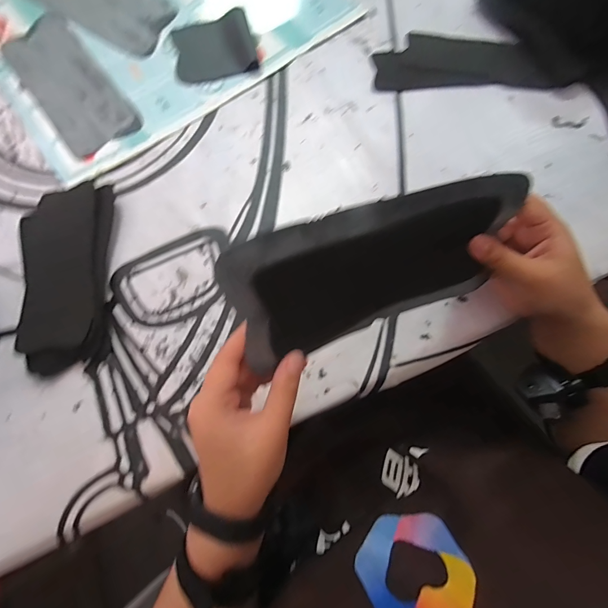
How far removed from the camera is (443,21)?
0.46 metres

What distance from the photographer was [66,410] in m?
0.30

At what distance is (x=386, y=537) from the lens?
24.0 cm

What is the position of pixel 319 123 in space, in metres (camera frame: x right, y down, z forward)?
(0.019, -0.226, 0.409)

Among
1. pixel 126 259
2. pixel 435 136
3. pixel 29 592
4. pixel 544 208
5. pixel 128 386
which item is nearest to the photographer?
pixel 544 208

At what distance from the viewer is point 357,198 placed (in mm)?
373

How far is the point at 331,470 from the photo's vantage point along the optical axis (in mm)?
335

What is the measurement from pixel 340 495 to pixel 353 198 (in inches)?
12.21

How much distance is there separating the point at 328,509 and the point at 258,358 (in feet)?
0.59

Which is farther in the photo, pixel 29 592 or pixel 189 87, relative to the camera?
pixel 29 592

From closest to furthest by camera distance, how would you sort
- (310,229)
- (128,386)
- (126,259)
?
1. (310,229)
2. (128,386)
3. (126,259)

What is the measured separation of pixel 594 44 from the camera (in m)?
0.41

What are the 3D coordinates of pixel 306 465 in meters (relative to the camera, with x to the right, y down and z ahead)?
(0.003, 0.171, 0.345)

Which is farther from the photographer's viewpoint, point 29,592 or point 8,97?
point 29,592

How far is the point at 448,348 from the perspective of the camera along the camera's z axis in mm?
308

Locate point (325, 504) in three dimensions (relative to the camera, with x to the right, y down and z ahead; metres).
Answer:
(0.020, 0.188, 0.306)

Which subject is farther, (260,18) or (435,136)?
(260,18)

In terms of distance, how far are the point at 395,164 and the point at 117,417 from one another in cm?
39.4

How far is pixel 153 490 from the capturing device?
276 mm

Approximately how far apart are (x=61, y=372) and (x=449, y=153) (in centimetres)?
47.6

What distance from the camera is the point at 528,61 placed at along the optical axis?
1.401 feet

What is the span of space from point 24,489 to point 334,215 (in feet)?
1.15

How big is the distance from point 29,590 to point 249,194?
0.96m
